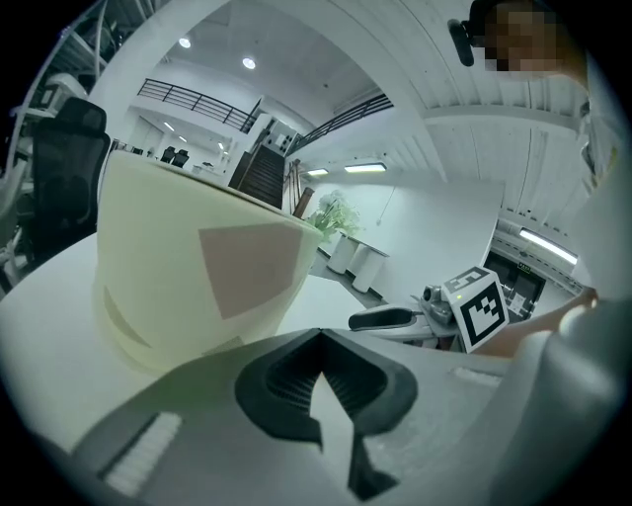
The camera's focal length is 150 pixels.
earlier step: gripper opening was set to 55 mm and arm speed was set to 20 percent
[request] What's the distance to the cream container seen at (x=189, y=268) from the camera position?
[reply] 0.05m
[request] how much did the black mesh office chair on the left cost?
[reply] i can't tell the chair's price from a photo.
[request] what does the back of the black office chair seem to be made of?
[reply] it looks like it's made of mesh fabric.
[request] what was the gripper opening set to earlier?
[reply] 55 mm
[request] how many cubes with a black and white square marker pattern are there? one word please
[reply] one
